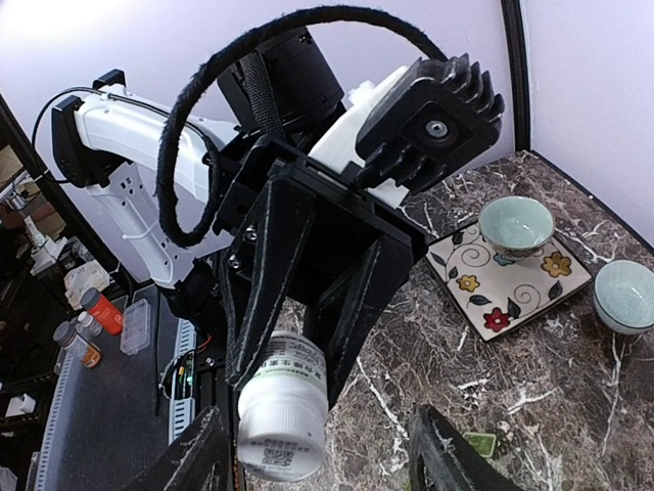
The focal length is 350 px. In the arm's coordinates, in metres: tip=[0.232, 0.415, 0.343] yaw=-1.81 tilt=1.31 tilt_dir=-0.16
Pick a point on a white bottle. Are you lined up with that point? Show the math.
White bottle: pixel (282, 403)
Where the gripper would land if it went straight down: (318, 424)
Gap right in the image ≈ -0.007 m
Gap up in the image ≈ 0.004 m
Image right, in the arm's axes = (cos(yaw), sin(yaw)) = (cos(-1.81), sin(-1.81)) = (-0.237, -0.972)
Image up, in the arm's axes = (-sin(yaw), cos(yaw)) = (0.972, -0.237)
Move = gap right * image right + gap up * image up = -0.007 * (-0.237, -0.972) + 0.004 * (0.972, -0.237) = (0.006, 0.006) m
New position = tip + move = (0.232, 0.415) + (0.006, 0.006) = (0.238, 0.421) m
Length of the move = sqrt(0.006^2 + 0.006^2) = 0.008 m
Lined up (within 0.02 m)? 0.008 < 0.02, so yes
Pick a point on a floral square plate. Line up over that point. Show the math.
Floral square plate: pixel (501, 294)
Where the gripper would land if it went straight down: (318, 424)
Gap right in the image ≈ 0.179 m
Gap up in the image ≈ 0.263 m
Image right, in the arm's axes = (cos(yaw), sin(yaw)) = (cos(-1.81), sin(-1.81)) = (-0.237, -0.972)
Image up, in the arm's axes = (-sin(yaw), cos(yaw)) = (0.972, -0.237)
Move = gap right * image right + gap up * image up = 0.179 * (-0.237, -0.972) + 0.263 * (0.972, -0.237) = (0.213, -0.236) m
New position = tip + move = (0.232, 0.415) + (0.213, -0.236) = (0.445, 0.179) m
Length of the move = sqrt(0.213^2 + (-0.236)^2) = 0.318 m
Lined up already (within 0.02 m)? 0.318 >= 0.02, so no
